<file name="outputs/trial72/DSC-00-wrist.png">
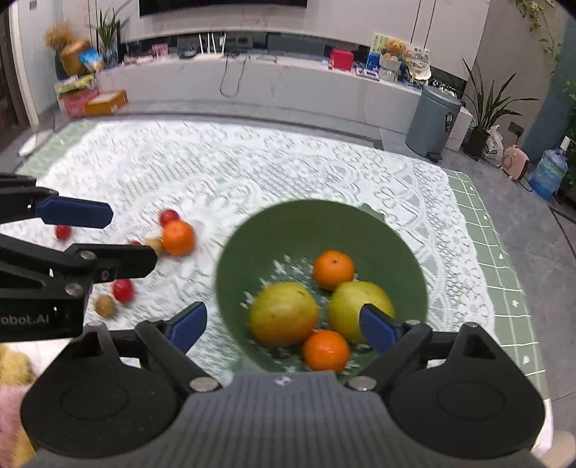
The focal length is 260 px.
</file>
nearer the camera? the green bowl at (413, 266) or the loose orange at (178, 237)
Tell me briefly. Going with the green bowl.
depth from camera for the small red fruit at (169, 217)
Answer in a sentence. It's about 34.1 centimeters away.
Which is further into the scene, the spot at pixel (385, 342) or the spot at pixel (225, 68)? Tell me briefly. Probably the spot at pixel (225, 68).
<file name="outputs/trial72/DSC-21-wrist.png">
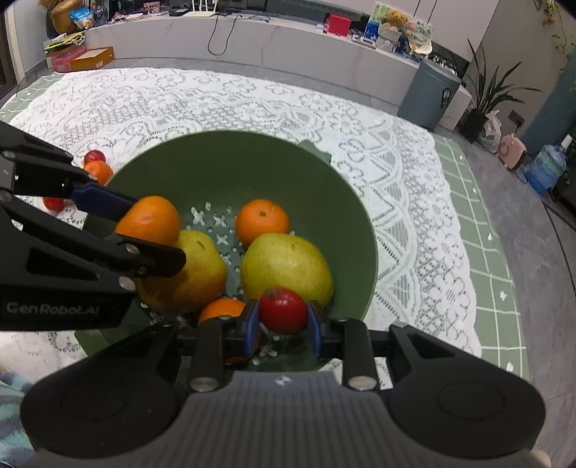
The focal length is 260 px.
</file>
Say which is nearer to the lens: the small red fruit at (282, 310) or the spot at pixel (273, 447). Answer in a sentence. The spot at pixel (273, 447) is closer.
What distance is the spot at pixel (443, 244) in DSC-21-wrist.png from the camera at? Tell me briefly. Looks like 29.8 centimeters.
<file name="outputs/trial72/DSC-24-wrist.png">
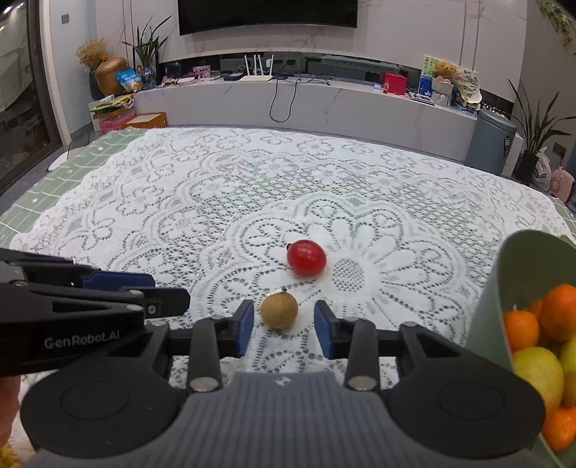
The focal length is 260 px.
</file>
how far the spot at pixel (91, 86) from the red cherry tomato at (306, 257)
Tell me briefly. 270.5 centimeters
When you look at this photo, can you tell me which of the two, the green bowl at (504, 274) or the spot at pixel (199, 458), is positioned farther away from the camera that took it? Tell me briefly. The green bowl at (504, 274).
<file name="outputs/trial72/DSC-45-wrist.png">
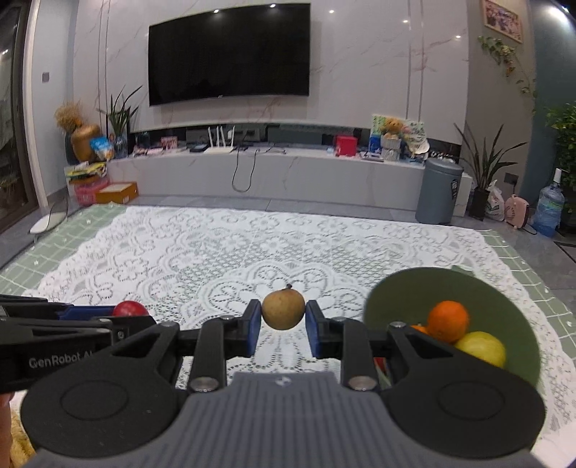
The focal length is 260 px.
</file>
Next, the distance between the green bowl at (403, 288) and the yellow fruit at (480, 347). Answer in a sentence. It's about 11.3 centimeters.
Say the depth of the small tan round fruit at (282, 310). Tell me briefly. Roughly 13.4 centimeters.
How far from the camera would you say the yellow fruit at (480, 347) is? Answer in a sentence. I'd estimate 19.6 centimeters.
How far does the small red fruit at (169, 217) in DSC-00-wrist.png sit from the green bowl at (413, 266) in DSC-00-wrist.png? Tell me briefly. 30.4 centimeters or so.
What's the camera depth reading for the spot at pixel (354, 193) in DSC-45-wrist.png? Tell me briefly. Maybe 172.5 centimeters.
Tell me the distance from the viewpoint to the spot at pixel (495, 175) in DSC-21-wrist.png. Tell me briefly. 130.5 centimeters from the camera.
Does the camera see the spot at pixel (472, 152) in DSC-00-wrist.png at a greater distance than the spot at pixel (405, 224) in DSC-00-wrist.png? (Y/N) Y
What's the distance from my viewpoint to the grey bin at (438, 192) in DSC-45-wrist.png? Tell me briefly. 140.4 centimeters from the camera.
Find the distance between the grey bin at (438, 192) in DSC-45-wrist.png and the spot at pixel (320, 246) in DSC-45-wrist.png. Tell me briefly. Roughly 129.3 centimeters.
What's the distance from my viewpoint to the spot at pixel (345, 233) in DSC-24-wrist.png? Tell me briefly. Roughly 26.5 centimeters.
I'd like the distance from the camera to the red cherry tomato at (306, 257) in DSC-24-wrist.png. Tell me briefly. Somewhere near 21.5 centimeters.
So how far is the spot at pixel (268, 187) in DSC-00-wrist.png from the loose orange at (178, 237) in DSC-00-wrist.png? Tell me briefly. About 18.0 centimeters, straight-line.
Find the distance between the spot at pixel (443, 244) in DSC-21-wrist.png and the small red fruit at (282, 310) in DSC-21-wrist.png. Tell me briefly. About 26.2 centimeters.
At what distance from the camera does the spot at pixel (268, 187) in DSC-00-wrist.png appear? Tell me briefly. Roughly 43.0 centimeters from the viewpoint.
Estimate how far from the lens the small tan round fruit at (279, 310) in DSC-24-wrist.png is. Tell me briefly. Roughly 18.0 centimeters.
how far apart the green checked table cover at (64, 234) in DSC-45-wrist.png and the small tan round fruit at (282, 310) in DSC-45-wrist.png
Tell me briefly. 67.0 centimeters or so.
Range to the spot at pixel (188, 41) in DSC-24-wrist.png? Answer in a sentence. It's roughly 152.2 centimeters from the lens.
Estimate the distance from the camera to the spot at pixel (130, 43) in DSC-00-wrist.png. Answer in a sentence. The depth is 153.3 centimeters.
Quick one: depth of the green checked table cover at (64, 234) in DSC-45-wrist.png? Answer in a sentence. It's roughly 51.4 centimeters from the lens.
